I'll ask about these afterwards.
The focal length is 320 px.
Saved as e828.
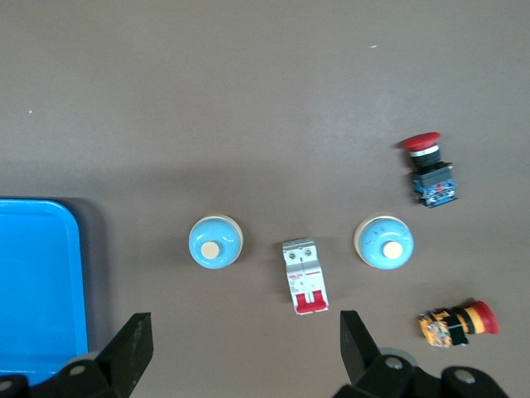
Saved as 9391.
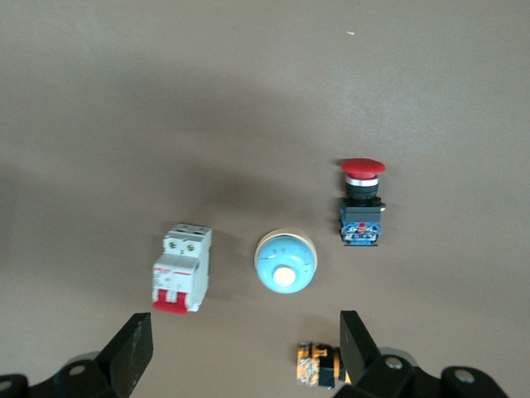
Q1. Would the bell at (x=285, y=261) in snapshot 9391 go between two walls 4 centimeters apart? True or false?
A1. False.

